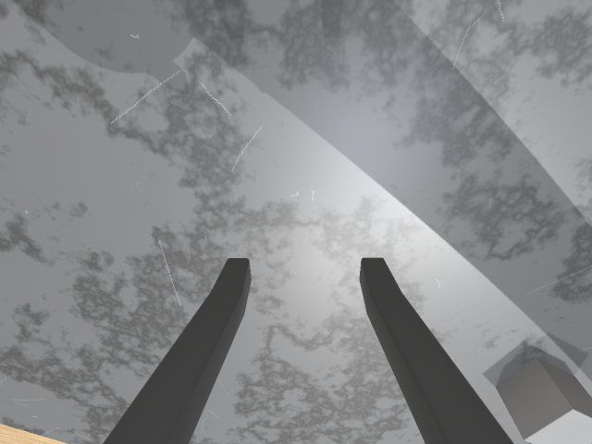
the spot at pixel <161, 240> vs the spot at pixel <473, 367> farther: the spot at pixel <473, 367>
the block at <548, 404> camera depth: 0.248 metres
nearer to lens (the spot at pixel <286, 298> / the spot at pixel <0, 48>): the spot at pixel <0, 48>
the spot at pixel <349, 364> to the block at <548, 404> dist: 0.144 metres
the spot at pixel <187, 154> depth value: 0.202 metres
the spot at pixel <349, 364> camera range: 0.283 metres
the spot at pixel <476, 130> z distance from camera: 0.190 metres
